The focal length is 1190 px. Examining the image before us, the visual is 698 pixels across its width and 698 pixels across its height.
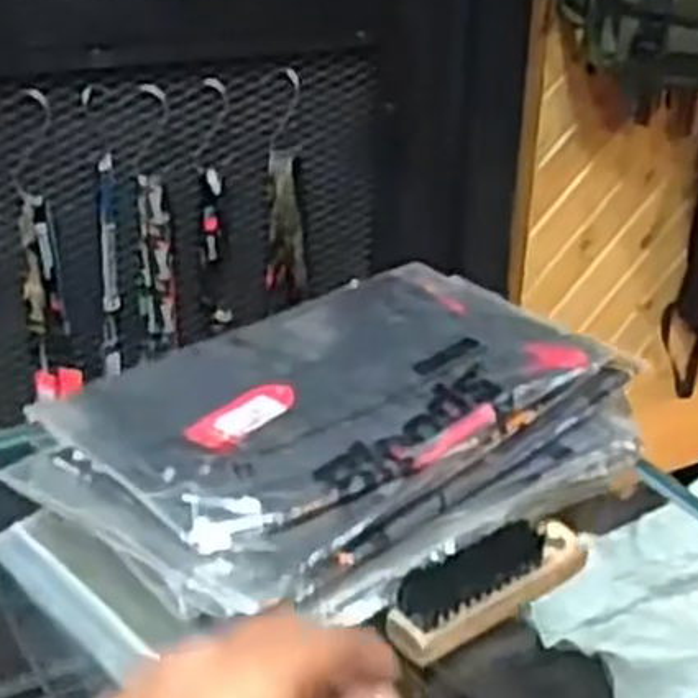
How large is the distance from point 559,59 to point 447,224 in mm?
275

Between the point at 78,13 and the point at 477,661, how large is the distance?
3.610ft

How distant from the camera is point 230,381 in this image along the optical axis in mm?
734

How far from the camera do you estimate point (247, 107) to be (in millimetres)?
1441

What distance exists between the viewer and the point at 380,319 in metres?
0.796

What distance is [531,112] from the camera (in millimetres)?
1648

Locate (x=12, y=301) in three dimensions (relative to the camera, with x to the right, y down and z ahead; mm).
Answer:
(-381, -56, 1414)

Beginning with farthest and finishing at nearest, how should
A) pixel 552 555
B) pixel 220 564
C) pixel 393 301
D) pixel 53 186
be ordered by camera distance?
pixel 53 186 → pixel 393 301 → pixel 552 555 → pixel 220 564

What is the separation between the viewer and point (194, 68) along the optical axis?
1396 mm

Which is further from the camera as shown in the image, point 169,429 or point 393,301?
point 393,301

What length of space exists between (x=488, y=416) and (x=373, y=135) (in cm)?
90.3

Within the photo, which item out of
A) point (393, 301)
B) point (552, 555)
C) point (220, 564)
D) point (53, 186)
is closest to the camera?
point (220, 564)

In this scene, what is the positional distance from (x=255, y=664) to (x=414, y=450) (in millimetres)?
257

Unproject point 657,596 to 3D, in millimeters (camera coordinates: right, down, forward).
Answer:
(460, 370, 1741)

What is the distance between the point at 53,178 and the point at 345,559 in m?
0.884

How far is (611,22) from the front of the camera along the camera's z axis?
4.507 ft

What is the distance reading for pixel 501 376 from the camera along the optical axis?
0.723 metres

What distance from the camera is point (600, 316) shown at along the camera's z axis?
1.855 m

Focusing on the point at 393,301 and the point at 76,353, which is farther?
the point at 76,353

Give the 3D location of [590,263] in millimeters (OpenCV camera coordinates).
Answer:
(368, -130, 1775)

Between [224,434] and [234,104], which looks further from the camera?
[234,104]

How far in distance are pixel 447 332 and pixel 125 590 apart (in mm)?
264

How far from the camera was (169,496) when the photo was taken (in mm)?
630
